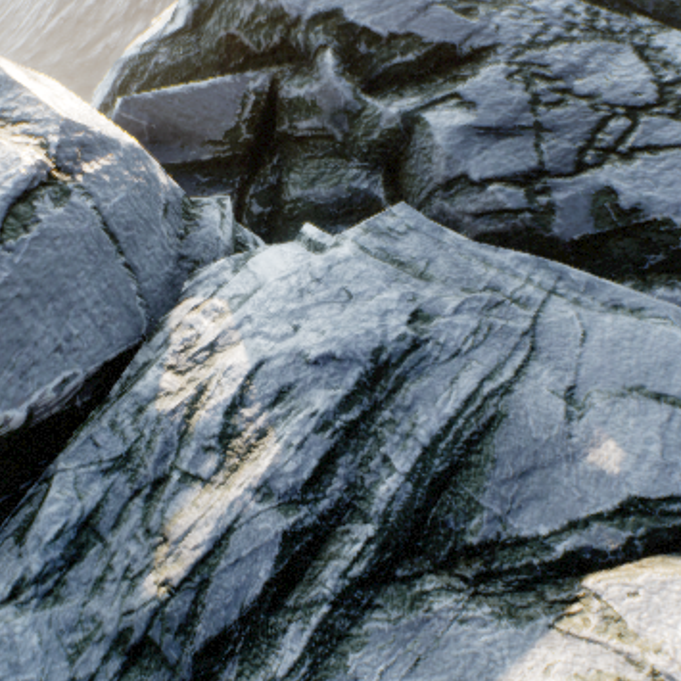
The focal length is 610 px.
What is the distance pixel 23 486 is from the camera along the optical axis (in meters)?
5.12

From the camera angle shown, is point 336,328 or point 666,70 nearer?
point 336,328

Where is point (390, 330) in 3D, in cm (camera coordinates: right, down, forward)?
(39, -9, 538)

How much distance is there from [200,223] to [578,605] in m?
5.59

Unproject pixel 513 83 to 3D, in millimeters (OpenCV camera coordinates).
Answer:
(2343, -3606, 8973)

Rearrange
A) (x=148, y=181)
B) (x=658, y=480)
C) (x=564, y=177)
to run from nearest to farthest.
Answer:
(x=658, y=480)
(x=148, y=181)
(x=564, y=177)

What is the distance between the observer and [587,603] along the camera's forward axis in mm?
4092

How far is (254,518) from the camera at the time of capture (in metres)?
4.30

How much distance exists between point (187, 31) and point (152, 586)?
11.3m

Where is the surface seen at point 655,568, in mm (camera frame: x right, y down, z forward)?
(1925, 1423, 4192)

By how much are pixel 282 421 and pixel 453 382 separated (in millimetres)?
1431

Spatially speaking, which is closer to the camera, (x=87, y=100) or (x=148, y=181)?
(x=148, y=181)

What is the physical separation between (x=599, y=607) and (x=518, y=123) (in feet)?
21.1

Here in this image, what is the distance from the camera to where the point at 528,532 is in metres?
4.45

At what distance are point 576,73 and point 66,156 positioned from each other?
707 cm

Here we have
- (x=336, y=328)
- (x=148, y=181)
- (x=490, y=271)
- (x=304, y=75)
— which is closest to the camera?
(x=336, y=328)

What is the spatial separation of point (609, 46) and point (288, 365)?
748cm

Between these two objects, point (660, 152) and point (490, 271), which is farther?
point (660, 152)

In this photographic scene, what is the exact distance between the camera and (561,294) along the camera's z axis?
598cm

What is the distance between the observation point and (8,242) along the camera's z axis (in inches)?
196

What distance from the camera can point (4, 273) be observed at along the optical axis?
4805mm

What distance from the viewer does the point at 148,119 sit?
10.2 m

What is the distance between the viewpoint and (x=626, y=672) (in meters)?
3.68
